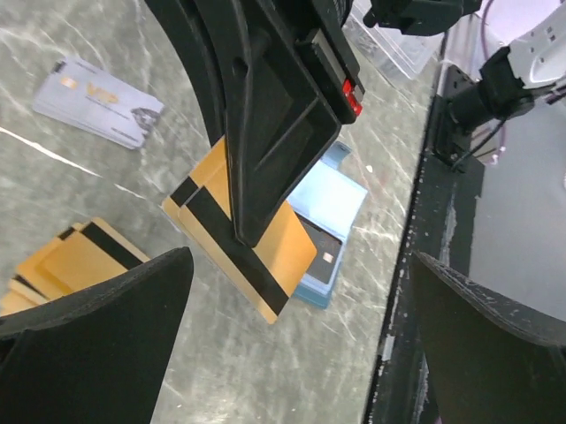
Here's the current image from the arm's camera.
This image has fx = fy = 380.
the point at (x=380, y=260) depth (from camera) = 0.460 m.
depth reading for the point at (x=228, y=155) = 0.176 m.
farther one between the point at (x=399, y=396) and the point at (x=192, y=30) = The point at (x=399, y=396).
